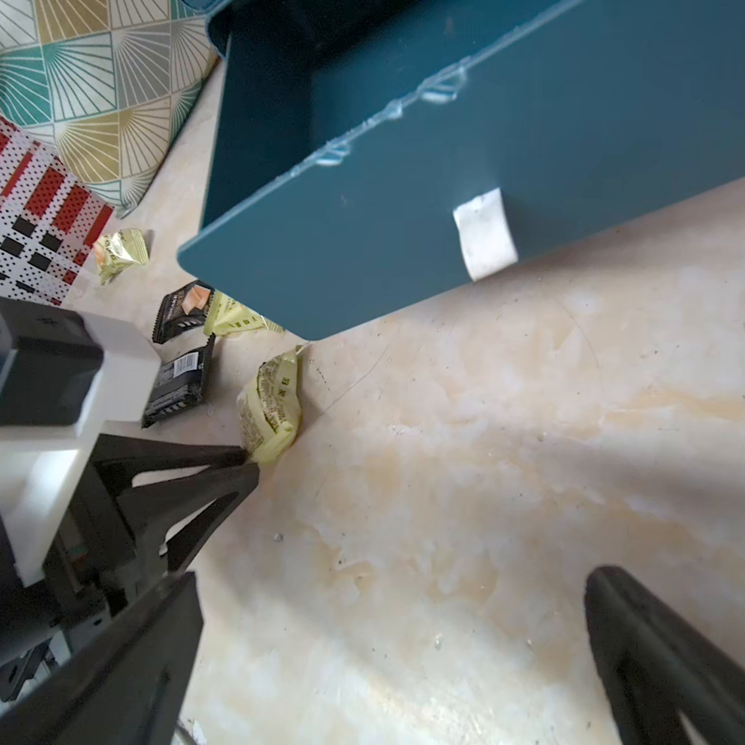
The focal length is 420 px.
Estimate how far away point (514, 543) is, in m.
0.19
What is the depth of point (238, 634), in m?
0.24
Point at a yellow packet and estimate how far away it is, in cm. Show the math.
Pixel: (269, 405)
Edges: (236, 404), (300, 405)
Size in pixels = √((300 − 236)² + (405 − 404)²) = 64 px
Real size ≈ 4.3 cm
Depth = focal length × real size / size in pixels = 420 × 4.3 / 64 = 28.2 cm
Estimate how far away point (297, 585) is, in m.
0.23
